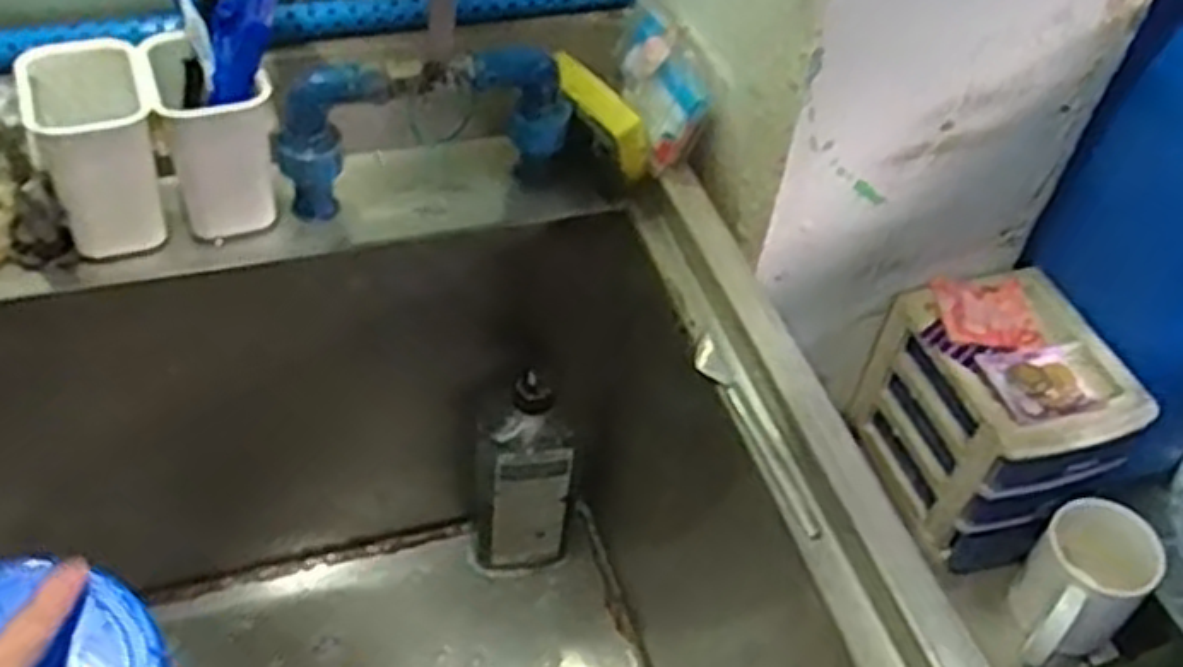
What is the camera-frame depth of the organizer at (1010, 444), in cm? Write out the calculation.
Edges: (896, 297), (1068, 499)
True size across the view ≈ 21.4 cm
Apparent size = sqrt((1068 - 896)^2 + (499 - 297)^2) = 265 px
Focal length ≈ 1100 px
Distance from the camera = focal length * true size / apparent size = 1100 * 21.4 / 265 = 88.8 cm
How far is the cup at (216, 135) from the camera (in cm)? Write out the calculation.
Edges: (182, 31), (238, 236)
True size across the view ≈ 14.2 cm
Apparent size = sqrt((238 - 182)^2 + (236 - 31)^2) = 213 px
Distance from the camera = focal length * true size / apparent size = 1100 * 14.2 / 213 = 73.3 cm
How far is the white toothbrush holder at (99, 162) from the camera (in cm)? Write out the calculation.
Edges: (72, 41), (108, 259)
True size across the view ≈ 14.3 cm
Apparent size = sqrt((108 - 72)^2 + (259 - 41)^2) = 221 px
Distance from the camera = focal length * true size / apparent size = 1100 * 14.3 / 221 = 71.2 cm
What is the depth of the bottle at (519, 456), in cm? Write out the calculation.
Edges: (528, 368), (527, 568)
True size across the view ≈ 17.3 cm
Apparent size = sqrt((528 - 527)^2 + (568 - 368)^2) = 200 px
Distance from the camera = focal length * true size / apparent size = 1100 * 17.3 / 200 = 95.2 cm
